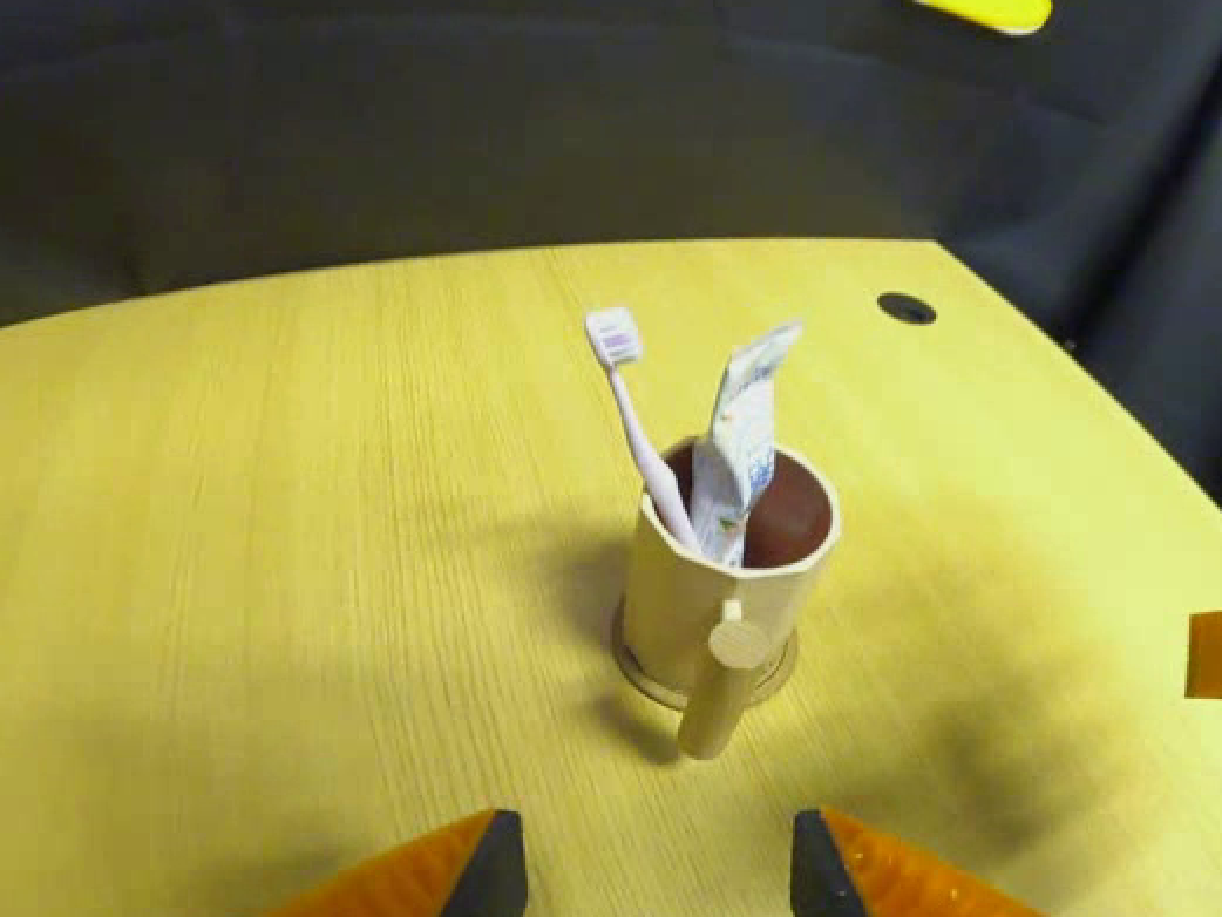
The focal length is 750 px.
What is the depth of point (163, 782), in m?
0.231
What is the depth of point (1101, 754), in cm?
30.0
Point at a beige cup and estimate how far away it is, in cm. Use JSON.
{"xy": [723, 667], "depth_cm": 22.1}
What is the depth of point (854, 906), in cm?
10.1
